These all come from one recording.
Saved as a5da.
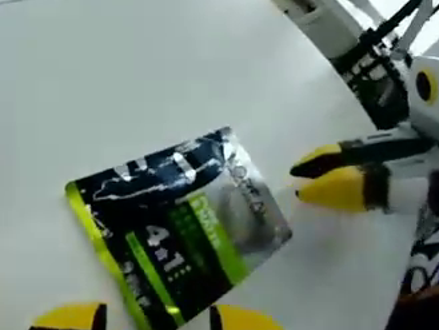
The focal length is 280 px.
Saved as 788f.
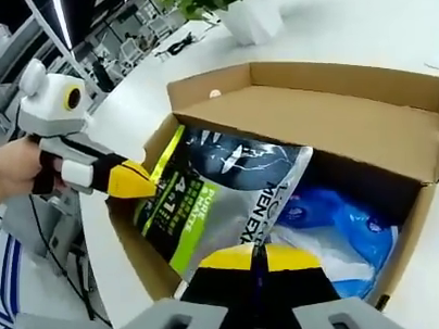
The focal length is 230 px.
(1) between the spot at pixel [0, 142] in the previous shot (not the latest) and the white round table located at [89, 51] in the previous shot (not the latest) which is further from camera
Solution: the white round table located at [89, 51] in the previous shot (not the latest)
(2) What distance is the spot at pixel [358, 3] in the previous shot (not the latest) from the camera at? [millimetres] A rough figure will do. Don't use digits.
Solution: three thousand three hundred fifty-four millimetres
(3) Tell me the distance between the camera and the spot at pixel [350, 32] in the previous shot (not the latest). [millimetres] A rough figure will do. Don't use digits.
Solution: one thousand six hundred twenty-one millimetres
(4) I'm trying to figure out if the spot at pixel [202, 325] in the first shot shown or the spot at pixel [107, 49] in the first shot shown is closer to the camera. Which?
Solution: the spot at pixel [202, 325] in the first shot shown
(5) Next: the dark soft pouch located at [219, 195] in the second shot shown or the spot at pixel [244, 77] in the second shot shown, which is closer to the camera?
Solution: the dark soft pouch located at [219, 195] in the second shot shown
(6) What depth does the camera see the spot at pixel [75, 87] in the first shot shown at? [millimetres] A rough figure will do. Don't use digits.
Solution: two hundred five millimetres
